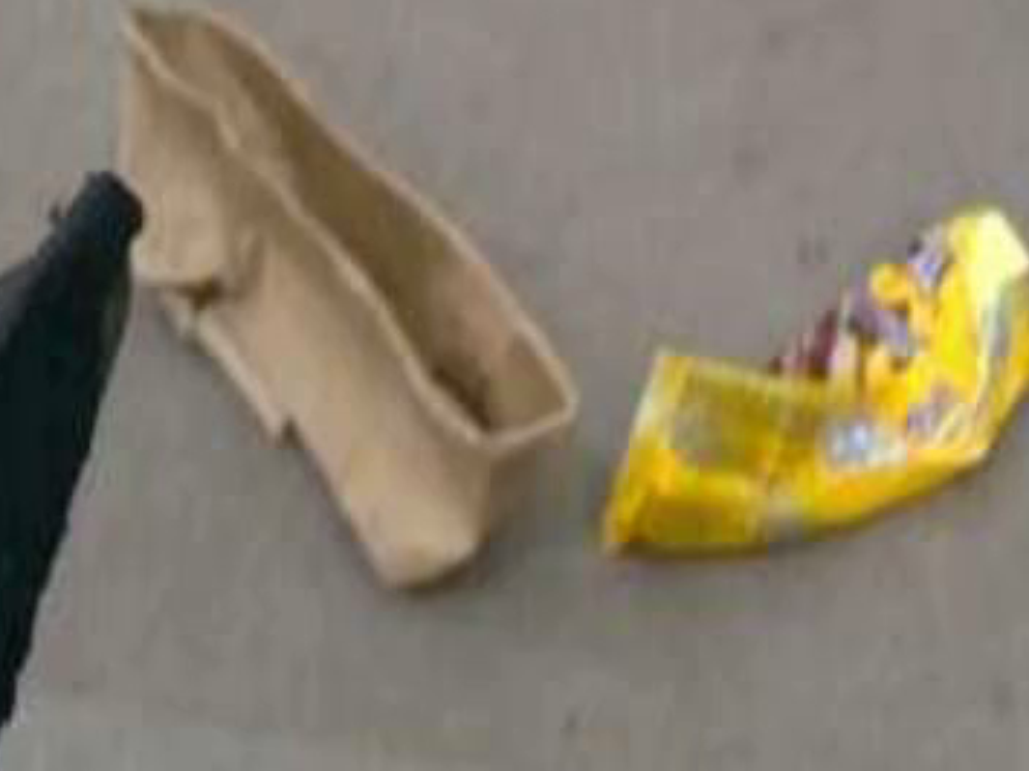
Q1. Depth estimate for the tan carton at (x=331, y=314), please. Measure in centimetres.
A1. 48.9 centimetres

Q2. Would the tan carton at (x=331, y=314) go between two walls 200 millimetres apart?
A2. yes

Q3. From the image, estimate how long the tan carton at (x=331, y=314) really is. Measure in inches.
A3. 8.0 inches

